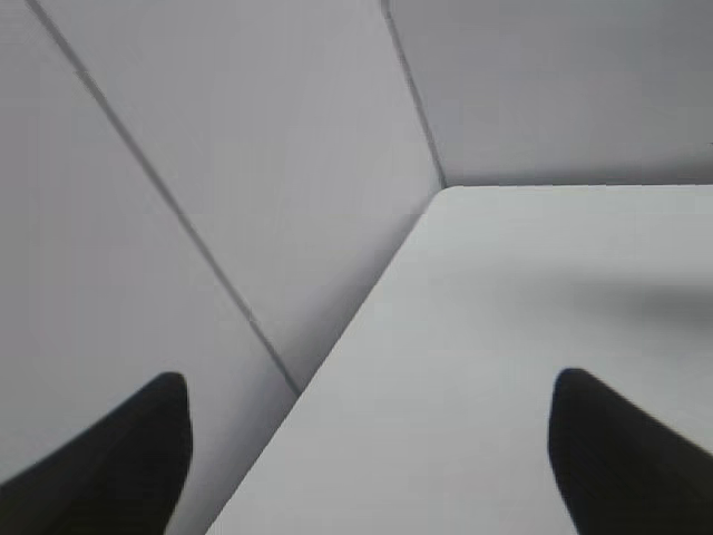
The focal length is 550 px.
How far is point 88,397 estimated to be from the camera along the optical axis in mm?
419

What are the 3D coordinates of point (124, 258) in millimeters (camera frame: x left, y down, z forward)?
(184, 7, 438)

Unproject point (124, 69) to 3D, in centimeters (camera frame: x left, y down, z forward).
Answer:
(18.2, -14.0, 43.2)

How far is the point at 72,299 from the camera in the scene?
1.331 feet

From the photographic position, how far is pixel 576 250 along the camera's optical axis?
0.607 meters

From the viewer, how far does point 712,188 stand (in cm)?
60.9

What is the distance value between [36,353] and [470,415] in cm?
34.8

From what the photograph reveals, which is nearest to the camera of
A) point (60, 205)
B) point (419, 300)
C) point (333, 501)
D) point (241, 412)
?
point (60, 205)

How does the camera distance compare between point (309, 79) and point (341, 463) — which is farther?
point (309, 79)

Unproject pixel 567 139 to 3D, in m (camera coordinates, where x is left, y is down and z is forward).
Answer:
(-0.264, -0.137, 0.690)

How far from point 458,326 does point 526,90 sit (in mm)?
309

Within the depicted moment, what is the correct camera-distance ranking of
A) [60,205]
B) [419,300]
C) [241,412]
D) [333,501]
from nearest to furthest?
[60,205] < [333,501] < [241,412] < [419,300]

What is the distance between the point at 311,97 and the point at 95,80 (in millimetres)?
243

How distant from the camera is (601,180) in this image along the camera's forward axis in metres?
0.701

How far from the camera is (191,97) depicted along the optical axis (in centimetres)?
48.2

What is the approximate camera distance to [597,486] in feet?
0.291

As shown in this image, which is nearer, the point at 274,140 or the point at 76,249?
the point at 76,249

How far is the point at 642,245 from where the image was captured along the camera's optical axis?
1.893 ft

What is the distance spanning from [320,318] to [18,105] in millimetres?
365

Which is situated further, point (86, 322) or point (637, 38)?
point (637, 38)

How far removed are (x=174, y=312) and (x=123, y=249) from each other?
0.073 metres

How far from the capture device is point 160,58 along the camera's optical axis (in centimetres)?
45.7

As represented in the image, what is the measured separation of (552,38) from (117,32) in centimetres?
45.4
